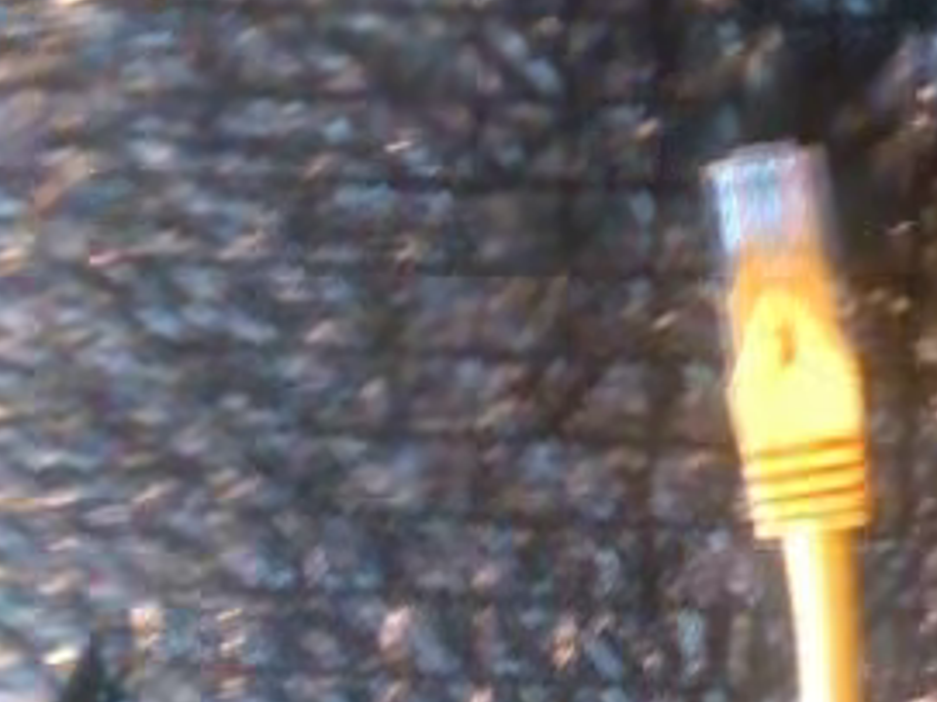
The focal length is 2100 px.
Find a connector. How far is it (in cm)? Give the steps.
Location: (793, 368)
Opposite edges: (772, 145), (809, 527)
Apparent size = √((809 − 772)² + (527 − 145)²) = 384 px
Physical size ≈ 3.7 cm
Depth = focal length × physical size ÷ apparent size = 2100 × 3.7 ÷ 384 = 20.2 cm
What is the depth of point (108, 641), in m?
0.23
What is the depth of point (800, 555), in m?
0.20
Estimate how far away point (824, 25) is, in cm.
20.4
